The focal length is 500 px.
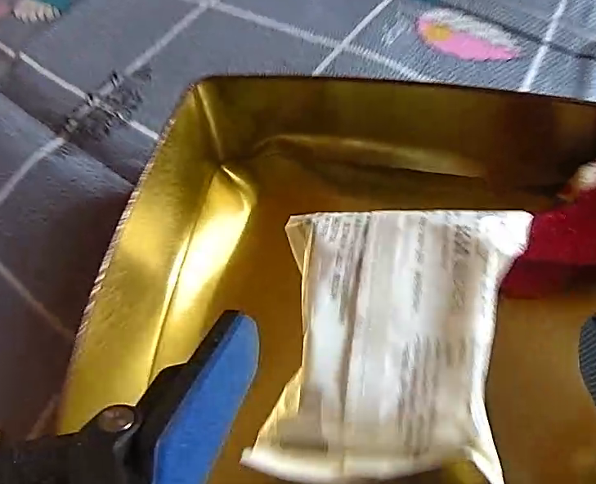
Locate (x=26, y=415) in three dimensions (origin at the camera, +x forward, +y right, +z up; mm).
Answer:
(179, -116, -73)

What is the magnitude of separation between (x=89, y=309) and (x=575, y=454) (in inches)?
6.73

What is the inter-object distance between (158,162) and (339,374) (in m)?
0.10

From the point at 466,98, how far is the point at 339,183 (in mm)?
67

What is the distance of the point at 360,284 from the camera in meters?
0.16

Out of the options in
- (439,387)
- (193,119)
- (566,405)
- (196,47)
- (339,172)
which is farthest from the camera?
(196,47)

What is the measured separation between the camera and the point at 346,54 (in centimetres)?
26.8

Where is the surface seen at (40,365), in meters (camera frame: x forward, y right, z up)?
(0.190, -0.112, -0.054)

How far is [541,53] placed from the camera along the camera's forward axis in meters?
0.26

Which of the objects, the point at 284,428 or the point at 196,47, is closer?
the point at 284,428

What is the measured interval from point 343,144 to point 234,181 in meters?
0.05

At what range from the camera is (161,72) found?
27.2 cm

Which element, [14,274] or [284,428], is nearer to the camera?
[284,428]

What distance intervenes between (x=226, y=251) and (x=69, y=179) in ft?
0.32

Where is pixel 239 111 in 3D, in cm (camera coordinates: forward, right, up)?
(20.9, -2.6, 5.4)

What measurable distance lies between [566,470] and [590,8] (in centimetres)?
30.0

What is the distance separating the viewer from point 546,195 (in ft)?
0.67

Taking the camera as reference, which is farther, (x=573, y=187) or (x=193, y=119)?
(x=193, y=119)

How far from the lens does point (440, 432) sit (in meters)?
0.14

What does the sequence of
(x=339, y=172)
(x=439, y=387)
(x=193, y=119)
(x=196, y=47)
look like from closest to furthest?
(x=439, y=387), (x=193, y=119), (x=339, y=172), (x=196, y=47)

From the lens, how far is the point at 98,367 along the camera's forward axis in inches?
5.91

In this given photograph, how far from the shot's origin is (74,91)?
10.62 inches

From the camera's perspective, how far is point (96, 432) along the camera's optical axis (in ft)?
0.28
